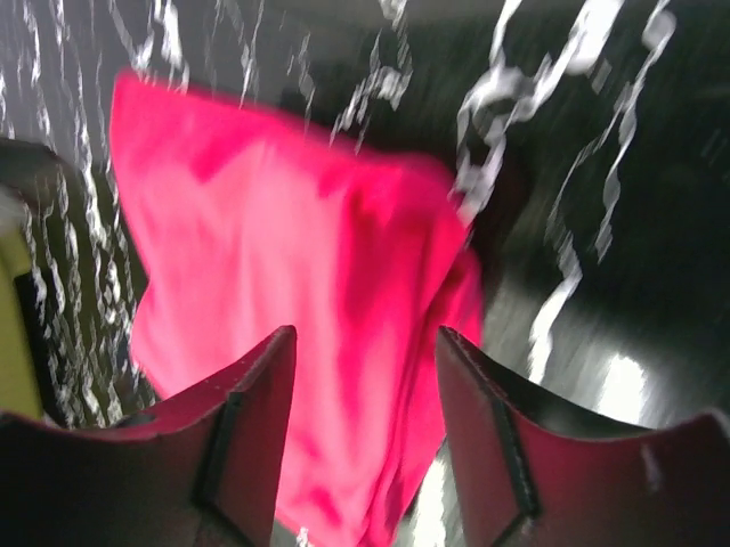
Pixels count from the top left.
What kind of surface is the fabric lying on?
A dark, shiny, marble-look surface
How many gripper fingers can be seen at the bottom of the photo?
Two
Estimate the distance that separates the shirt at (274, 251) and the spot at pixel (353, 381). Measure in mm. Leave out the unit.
62
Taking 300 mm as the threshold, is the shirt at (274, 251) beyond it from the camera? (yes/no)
no
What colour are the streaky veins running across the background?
White or pale grey
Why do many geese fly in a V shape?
Flying in a V helps them save energy by using the lift from the bird in front.
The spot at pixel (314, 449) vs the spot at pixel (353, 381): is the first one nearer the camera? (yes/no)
no
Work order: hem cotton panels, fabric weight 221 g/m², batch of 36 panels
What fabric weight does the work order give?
221 g/m²
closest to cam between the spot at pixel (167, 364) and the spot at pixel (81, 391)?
spot at pixel (167, 364)
